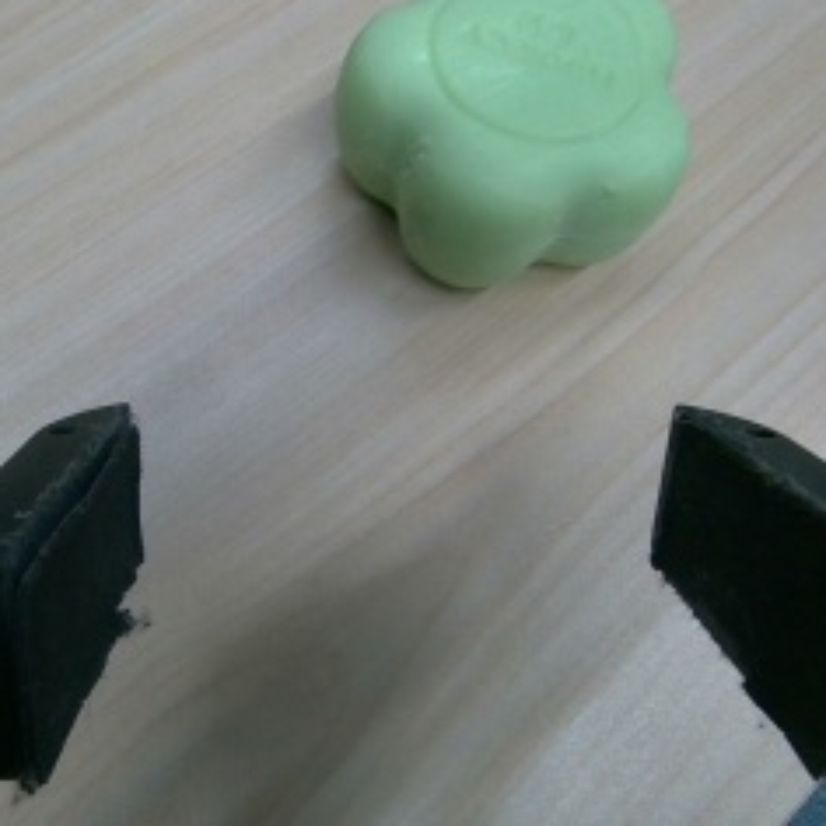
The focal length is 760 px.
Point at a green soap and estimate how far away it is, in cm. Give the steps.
Position in the image: (509, 117)
Edges: (341, 136), (687, 136)
Size in the image = 687 - 341 = 346 px
Real size ≈ 6.1 cm
Distance = focal length · real size / size in the image = 760 · 6.1 / 346 = 13.4 cm
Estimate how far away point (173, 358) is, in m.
0.148
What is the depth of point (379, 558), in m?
0.138
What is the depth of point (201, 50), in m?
0.172
